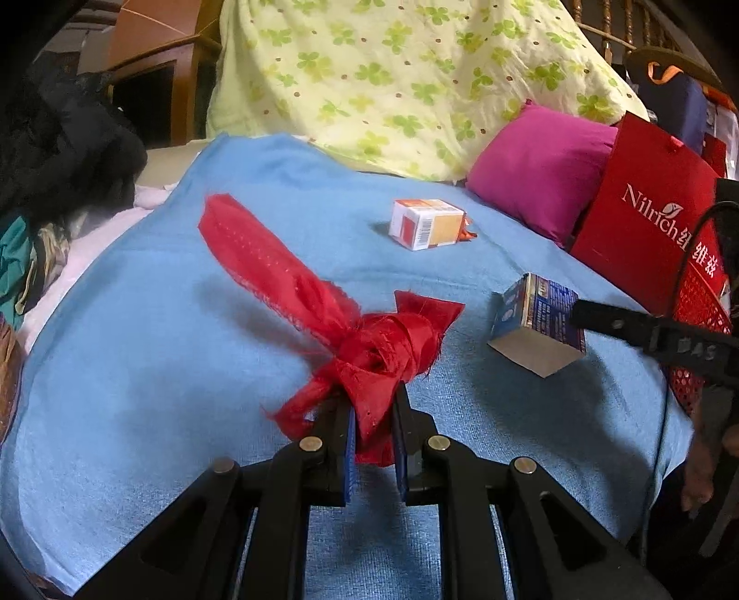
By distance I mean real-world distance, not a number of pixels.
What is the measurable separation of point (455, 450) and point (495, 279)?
0.261 m

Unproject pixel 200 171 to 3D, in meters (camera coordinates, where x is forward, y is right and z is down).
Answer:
(0.434, -0.334, -0.288)

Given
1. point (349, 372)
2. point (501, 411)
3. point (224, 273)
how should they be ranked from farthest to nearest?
point (224, 273)
point (501, 411)
point (349, 372)

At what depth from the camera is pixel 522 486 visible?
0.054 meters

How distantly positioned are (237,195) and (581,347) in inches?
19.69

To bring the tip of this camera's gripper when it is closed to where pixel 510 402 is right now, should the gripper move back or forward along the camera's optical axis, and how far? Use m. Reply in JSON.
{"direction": "forward", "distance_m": 0.041}

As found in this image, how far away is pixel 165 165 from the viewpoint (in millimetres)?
467

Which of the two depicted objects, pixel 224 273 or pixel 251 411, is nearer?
pixel 251 411

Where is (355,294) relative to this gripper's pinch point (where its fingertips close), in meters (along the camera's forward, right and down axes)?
(0.110, -0.011, -0.054)

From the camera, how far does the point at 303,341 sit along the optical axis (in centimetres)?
18.6

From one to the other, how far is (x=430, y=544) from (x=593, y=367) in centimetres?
21.9

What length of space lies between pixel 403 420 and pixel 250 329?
0.140m

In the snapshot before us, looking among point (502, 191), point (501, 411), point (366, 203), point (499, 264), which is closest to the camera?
point (501, 411)

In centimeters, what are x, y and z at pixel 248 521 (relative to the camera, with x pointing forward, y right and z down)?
(5.8, -3.3, 5.7)

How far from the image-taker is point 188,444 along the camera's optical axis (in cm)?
11.9

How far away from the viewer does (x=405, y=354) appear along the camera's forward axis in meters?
0.120

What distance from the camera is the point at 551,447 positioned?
14.4 cm

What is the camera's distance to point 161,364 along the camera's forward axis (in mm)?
150

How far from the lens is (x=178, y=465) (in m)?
0.109

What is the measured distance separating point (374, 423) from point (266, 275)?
74mm

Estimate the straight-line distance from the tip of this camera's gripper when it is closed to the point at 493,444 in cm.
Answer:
8.8

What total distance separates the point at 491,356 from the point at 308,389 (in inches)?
5.90

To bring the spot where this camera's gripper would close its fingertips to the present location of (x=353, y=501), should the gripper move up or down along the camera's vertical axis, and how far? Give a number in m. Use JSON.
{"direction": "down", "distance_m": 0.055}

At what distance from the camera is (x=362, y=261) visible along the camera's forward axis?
28.4 centimetres

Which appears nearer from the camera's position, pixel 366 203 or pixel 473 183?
pixel 366 203

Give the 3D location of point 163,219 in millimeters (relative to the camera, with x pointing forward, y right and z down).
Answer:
(318, -302, -144)

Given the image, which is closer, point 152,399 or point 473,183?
point 152,399
